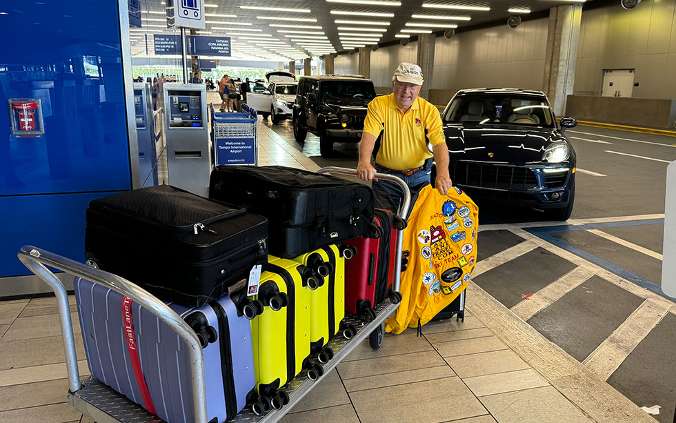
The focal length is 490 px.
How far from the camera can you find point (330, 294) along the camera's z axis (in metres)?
2.61

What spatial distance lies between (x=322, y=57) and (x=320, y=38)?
23437 millimetres

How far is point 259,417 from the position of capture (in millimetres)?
2104

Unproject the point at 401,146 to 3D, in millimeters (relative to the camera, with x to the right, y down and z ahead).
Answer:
(485, -493, 3709)

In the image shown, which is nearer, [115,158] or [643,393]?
[643,393]

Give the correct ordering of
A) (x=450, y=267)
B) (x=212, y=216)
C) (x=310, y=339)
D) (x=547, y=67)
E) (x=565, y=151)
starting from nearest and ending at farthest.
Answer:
(x=212, y=216), (x=310, y=339), (x=450, y=267), (x=565, y=151), (x=547, y=67)

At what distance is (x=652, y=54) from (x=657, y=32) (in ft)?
2.94

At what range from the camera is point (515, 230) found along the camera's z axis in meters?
6.25

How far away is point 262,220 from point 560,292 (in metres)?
3.28

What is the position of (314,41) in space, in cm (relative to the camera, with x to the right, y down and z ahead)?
(-192, -1373, 3931)

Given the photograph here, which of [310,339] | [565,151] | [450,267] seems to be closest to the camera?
[310,339]

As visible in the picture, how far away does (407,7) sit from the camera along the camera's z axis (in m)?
22.7

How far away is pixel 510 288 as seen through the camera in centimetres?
446

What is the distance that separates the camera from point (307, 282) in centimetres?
234

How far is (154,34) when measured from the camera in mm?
6637

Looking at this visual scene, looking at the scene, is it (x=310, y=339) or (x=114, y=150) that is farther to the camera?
(x=114, y=150)

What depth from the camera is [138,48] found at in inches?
179

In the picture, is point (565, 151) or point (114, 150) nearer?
point (114, 150)

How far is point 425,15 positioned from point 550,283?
923 inches

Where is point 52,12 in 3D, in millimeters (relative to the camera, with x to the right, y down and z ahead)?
(-2087, -1459, 3570)

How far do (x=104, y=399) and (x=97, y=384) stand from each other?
0.45 feet

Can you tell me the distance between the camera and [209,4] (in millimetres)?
22609

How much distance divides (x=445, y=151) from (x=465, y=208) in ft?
1.41
